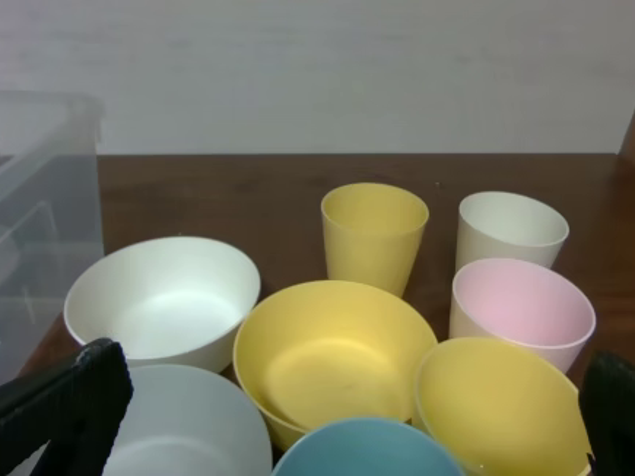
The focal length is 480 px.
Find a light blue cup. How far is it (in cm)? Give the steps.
Position in the image: (362, 446)
Opposite edges: (291, 446), (443, 446)
Size in pixels = 443 - 291 = 152 px
True size ≈ 5.8 cm
Depth = focal length · true size / size in pixels = 480 · 5.8 / 152 = 18.3 cm
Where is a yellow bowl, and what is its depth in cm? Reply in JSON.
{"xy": [333, 339], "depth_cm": 33.4}
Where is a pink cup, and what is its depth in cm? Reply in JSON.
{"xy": [518, 302], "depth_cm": 30.7}
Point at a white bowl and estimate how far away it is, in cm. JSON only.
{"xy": [165, 298], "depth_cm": 35.6}
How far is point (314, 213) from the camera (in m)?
0.50
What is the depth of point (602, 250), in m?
0.47
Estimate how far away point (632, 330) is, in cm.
37.2
